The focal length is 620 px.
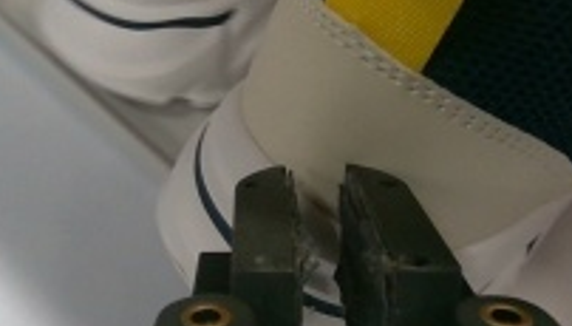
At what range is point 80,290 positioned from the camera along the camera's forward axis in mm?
158

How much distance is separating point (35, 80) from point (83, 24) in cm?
3.8

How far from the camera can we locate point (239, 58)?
18.7cm

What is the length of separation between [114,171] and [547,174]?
0.395ft

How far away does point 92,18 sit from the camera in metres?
0.175

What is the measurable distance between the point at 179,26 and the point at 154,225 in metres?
0.056

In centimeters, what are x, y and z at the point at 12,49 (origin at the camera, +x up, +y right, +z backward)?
(3.9, -9.5, -21.0)

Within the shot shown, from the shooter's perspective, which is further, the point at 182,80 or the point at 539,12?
the point at 182,80

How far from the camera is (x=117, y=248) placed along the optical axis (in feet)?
0.547

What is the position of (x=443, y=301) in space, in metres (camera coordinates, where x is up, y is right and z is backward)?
(-0.017, 0.019, -0.074)

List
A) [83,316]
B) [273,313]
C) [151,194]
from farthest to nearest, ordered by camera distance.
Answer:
[151,194] → [83,316] → [273,313]

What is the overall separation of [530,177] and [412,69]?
0.111 ft

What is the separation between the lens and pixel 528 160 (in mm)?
110

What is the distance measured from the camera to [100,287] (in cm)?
15.9

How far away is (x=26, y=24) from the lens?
0.212 metres

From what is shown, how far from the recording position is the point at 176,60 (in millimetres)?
177

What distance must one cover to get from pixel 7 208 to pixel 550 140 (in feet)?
0.463

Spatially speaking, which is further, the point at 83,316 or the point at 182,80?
the point at 182,80

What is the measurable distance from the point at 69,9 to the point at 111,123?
3.5cm

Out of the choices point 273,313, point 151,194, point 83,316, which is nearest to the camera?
point 273,313

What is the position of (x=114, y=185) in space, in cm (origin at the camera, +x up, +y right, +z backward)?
(-0.7, -5.1, -17.9)

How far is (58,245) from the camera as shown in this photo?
6.54 inches

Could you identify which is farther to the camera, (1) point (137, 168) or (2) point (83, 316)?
(1) point (137, 168)
